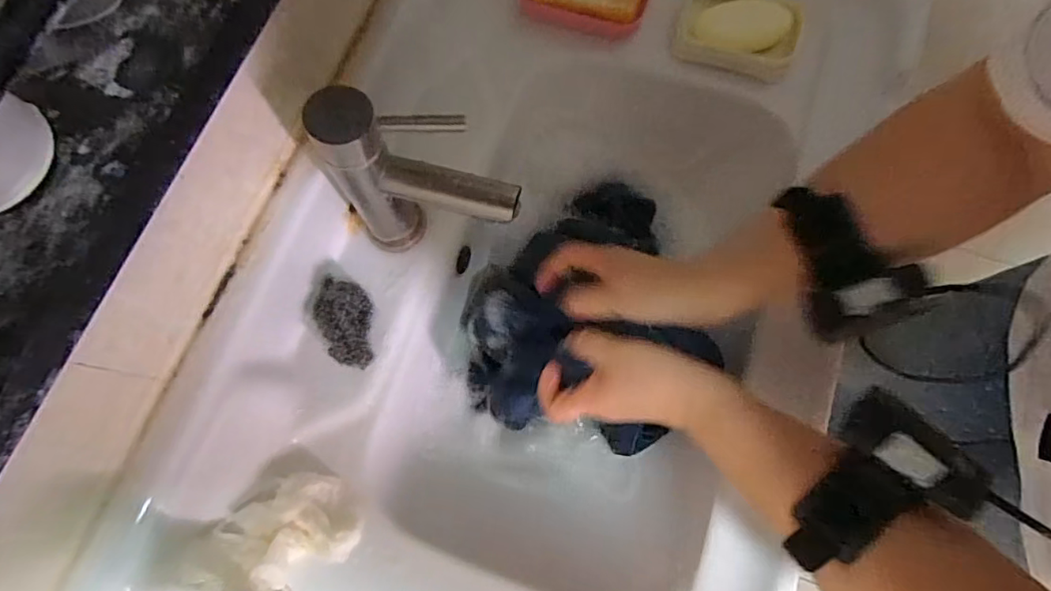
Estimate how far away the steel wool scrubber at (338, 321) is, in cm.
46.3
